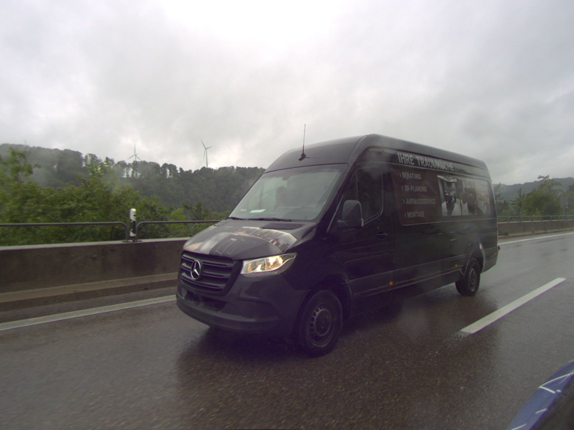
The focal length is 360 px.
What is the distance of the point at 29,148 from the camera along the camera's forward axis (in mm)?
16721

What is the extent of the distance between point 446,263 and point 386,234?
1.86 metres

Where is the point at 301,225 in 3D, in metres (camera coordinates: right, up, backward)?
(0.15, -0.11, -3.96)

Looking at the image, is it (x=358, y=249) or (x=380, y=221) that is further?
(x=380, y=221)

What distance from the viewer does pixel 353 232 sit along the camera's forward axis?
161 inches

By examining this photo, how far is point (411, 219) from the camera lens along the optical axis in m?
5.16

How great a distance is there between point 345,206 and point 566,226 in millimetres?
37170

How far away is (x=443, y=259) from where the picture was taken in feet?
19.1

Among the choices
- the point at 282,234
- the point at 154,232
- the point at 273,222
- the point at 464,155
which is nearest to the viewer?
the point at 282,234

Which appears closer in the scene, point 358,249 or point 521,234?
point 358,249

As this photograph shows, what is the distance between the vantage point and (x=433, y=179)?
19.0ft

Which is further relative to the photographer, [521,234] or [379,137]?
[521,234]

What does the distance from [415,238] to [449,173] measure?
5.75 feet

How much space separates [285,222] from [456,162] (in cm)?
409

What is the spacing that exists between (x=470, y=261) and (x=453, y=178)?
1.45 metres

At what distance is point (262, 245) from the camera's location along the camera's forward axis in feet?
12.0

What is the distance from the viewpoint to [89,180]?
1200 cm

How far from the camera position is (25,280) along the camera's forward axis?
227 inches

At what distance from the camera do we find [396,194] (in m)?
4.90

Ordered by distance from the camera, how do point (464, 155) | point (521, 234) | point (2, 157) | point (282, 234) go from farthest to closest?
point (521, 234)
point (2, 157)
point (464, 155)
point (282, 234)

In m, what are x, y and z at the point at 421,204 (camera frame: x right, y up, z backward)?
(1.98, 0.15, -5.39)

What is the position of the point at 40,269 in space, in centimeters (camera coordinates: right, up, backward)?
(-427, -91, -592)

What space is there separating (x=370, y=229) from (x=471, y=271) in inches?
143
